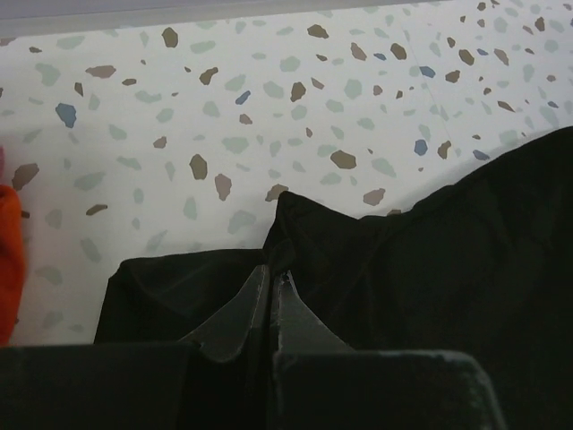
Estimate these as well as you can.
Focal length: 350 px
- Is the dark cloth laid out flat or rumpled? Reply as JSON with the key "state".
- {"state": "rumpled"}
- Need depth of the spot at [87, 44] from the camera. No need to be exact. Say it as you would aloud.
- twenty-seven centimetres
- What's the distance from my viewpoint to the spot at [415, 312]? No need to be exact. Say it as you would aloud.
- twenty-four centimetres
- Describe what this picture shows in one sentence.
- A robot gripper's dark fingers are over a piece of black fabric lying on a white surface with a speckled, terrazzo-like pattern, with something orange at the left edge.
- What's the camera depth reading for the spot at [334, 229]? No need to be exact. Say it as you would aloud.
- twenty-four centimetres
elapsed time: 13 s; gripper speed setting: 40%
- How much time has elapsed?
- 13 s
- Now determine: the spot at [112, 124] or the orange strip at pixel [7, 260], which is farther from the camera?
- the spot at [112, 124]
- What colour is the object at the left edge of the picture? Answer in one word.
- Orange
